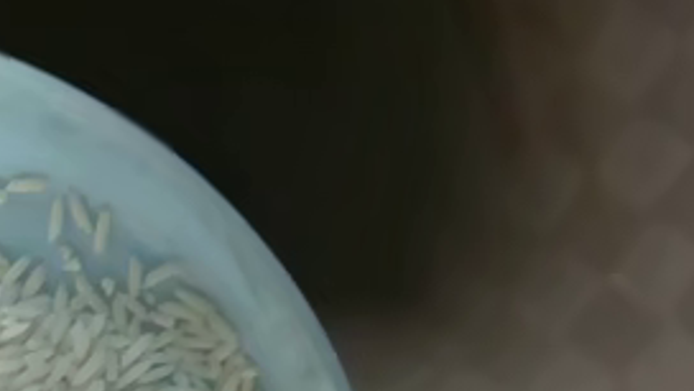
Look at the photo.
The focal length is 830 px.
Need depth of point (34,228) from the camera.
The depth of point (34,228) is 121 millimeters.
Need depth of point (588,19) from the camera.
The depth of point (588,19) is 132 millimeters.
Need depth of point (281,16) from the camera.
The depth of point (281,16) is 128 millimeters.
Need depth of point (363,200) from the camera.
The depth of point (363,200) is 131 millimeters.
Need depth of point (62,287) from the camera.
The depth of point (62,287) is 122 millimeters.
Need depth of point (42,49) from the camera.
The depth of point (42,49) is 126 millimeters.
